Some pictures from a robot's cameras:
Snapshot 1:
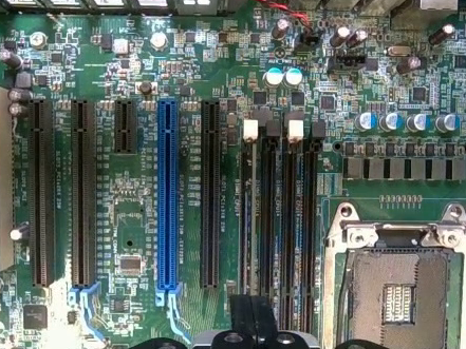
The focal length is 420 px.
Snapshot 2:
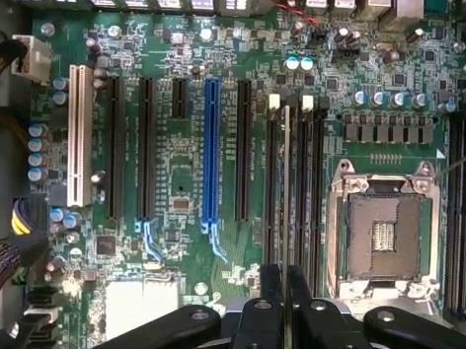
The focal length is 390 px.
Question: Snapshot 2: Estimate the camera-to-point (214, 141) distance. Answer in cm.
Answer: It's about 24.5 centimeters away.

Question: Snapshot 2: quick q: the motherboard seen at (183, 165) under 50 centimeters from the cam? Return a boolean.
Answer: true

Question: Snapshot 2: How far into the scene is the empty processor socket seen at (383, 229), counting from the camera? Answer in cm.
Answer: Estimated at 25.6 centimeters.

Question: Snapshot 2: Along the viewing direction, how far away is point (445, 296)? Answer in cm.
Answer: Close to 25.9 centimeters.

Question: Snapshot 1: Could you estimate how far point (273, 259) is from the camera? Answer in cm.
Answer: Somewhere near 20.6 centimeters.

